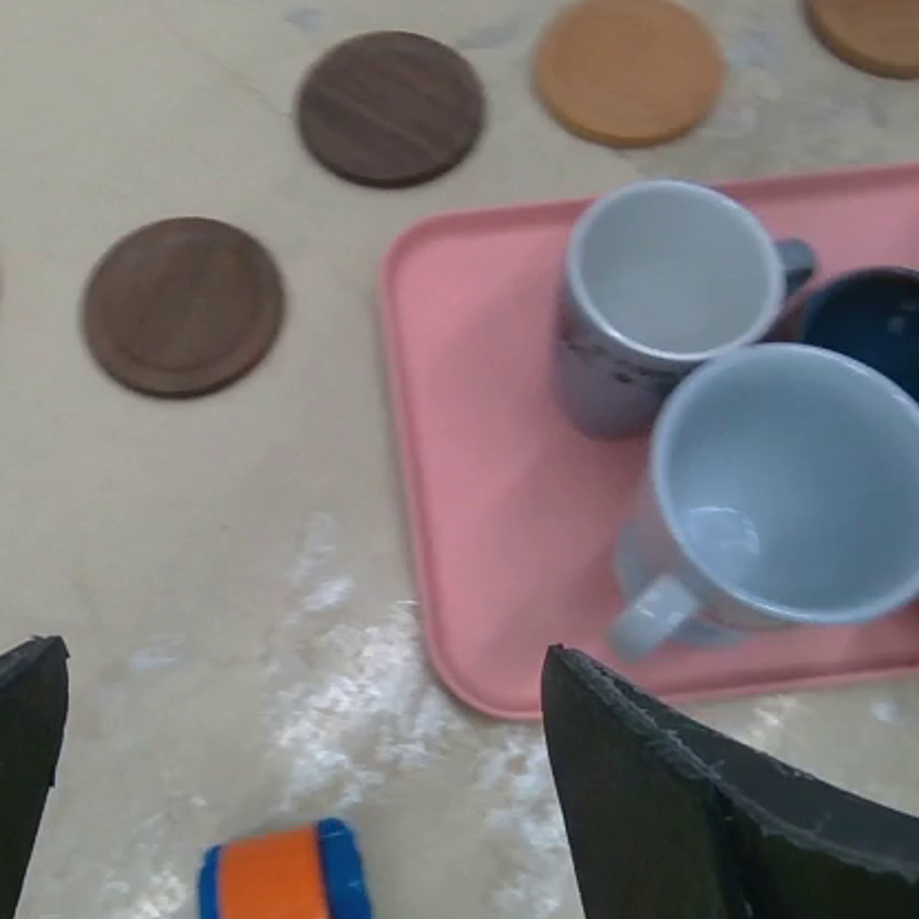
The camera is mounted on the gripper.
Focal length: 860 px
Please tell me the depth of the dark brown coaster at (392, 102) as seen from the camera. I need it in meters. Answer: 0.408 meters.
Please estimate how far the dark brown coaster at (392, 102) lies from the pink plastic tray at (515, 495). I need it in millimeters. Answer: 203 millimeters.
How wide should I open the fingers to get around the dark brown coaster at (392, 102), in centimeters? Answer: 8.8 centimeters.
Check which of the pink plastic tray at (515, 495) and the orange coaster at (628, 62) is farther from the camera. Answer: The orange coaster.
